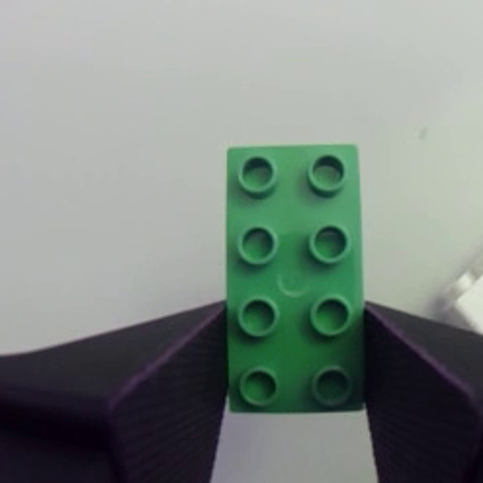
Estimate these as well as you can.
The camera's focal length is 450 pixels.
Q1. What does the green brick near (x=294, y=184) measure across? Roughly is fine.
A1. Around 3cm.

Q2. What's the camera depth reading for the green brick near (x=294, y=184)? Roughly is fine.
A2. Around 10cm.

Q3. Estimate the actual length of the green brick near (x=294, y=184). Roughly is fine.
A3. Around 6cm.

